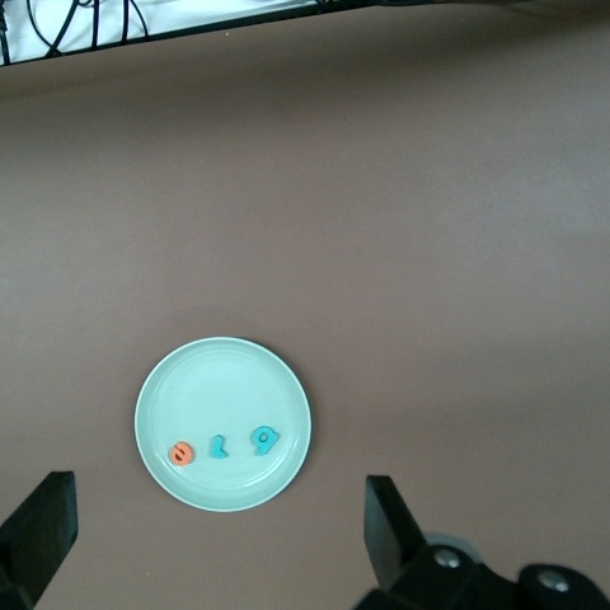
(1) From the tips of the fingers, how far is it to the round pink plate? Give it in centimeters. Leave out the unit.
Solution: round pink plate not found
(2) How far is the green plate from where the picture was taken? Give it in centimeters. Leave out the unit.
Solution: 57
